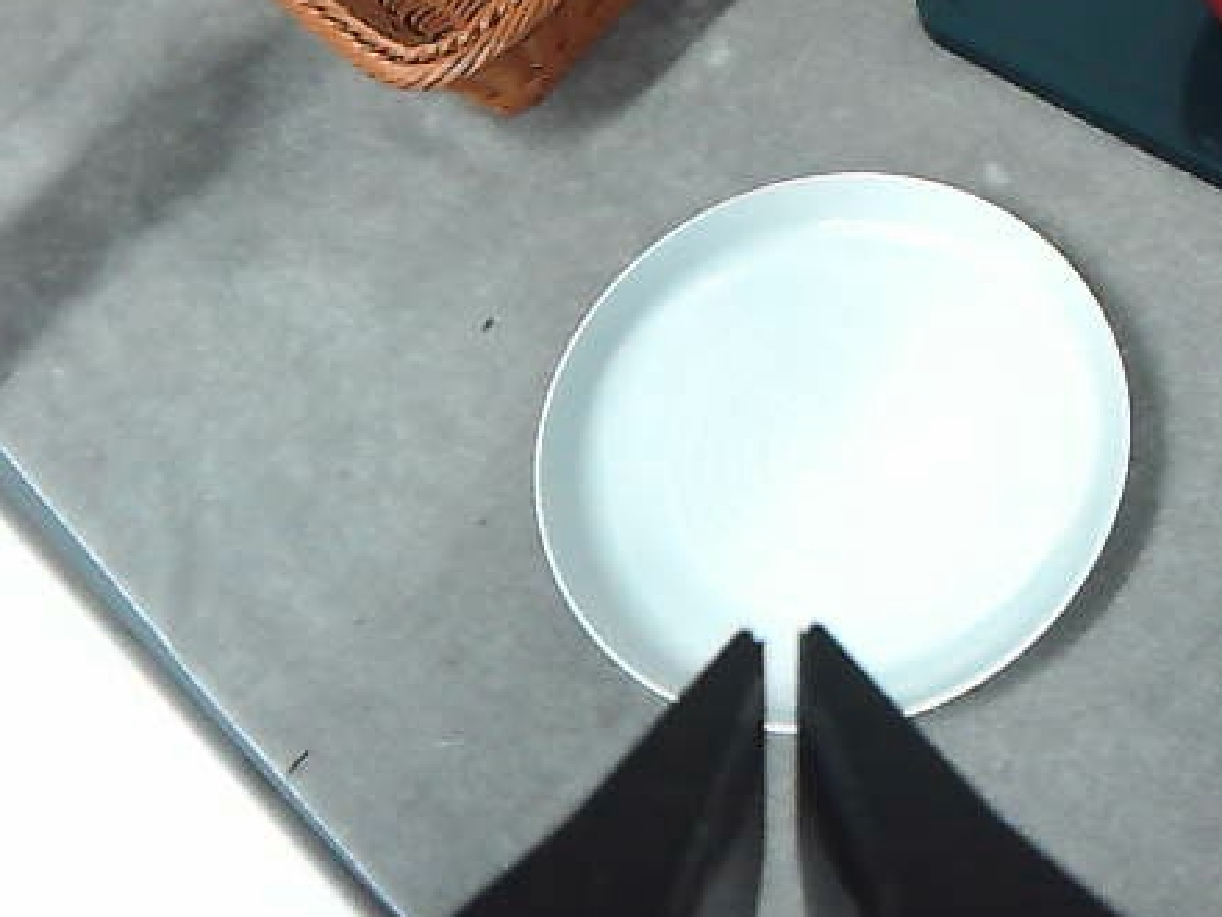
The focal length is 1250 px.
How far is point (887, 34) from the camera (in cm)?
47.1
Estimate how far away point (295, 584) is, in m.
0.427
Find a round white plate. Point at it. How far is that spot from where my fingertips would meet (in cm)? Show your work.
Where the fingertips would meet: at (784, 669), depth ≈ 12.3 cm
Round white plate: at (842, 407), depth ≈ 40.1 cm
Forward = object depth - fingertip depth = 40.1 - 12.3 = 27.8 cm
Right of the fingertips ≈ 2.1 cm
Down from the fingertips ≈ -1.7 cm
Distance = √(forward² + right² + down²) = √(27.8² + 2.1² + (-1.7)²) = 27.9 cm
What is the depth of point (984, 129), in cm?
44.0
